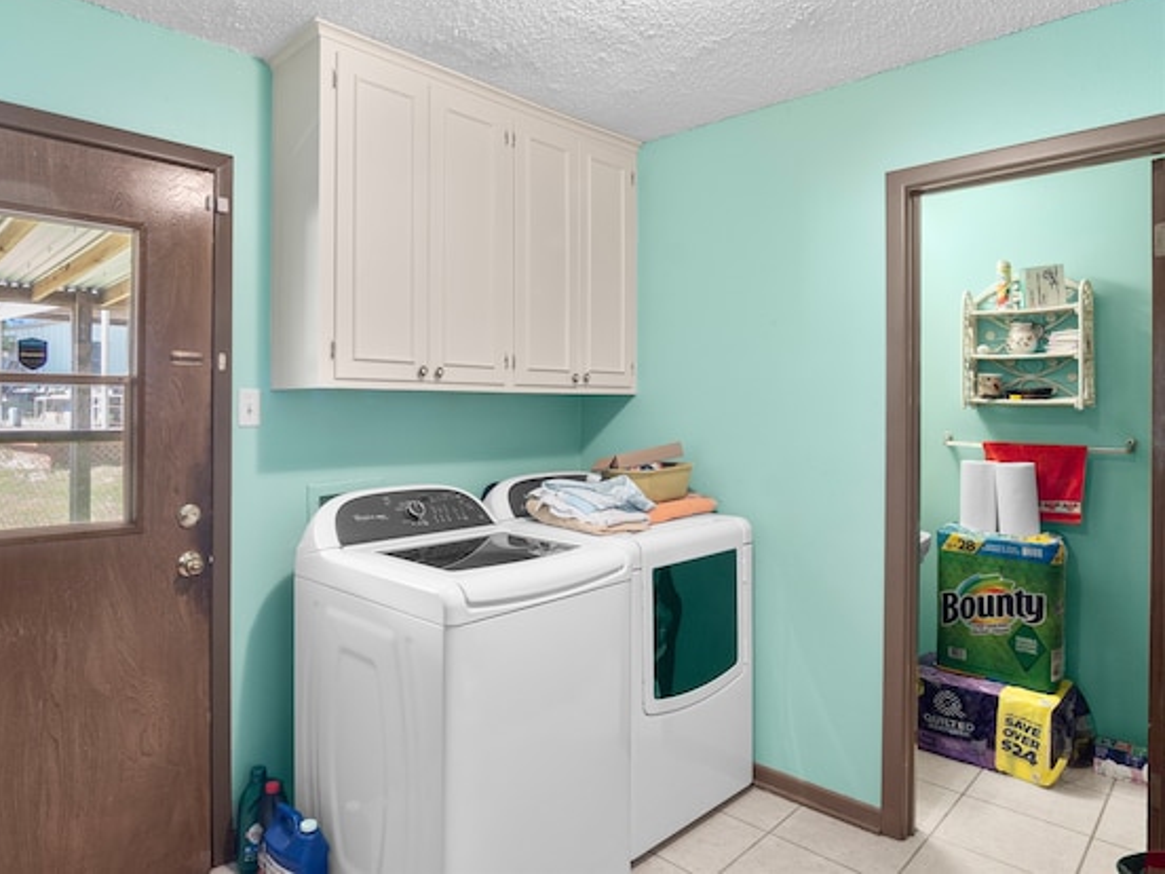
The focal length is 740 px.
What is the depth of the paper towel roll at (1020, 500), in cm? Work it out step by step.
Opposite edges: (1015, 462), (1020, 537)
Actual size ≈ 29.8 cm
Apparent size = √((1020 − 1015)² + (537 − 462)²) = 75 px
Distance from the camera = focal length × actual size / apparent size = 740 × 29.8 / 75 = 294.0 cm
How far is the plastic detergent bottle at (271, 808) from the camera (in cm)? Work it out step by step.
Opposite edges: (273, 777), (265, 833)
Actual size ≈ 16.0 cm
Apparent size = √((273 − 265)² + (833 − 777)²) = 57 px
Distance from the camera = focal length × actual size / apparent size = 740 × 16.0 / 57 = 207.7 cm
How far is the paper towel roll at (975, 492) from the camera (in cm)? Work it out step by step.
Opposite edges: (978, 460), (978, 532)
Actual size ≈ 29.6 cm
Apparent size = 532 − 460 = 72 px
Distance from the camera = focal length × actual size / apparent size = 740 × 29.6 / 72 = 304.2 cm
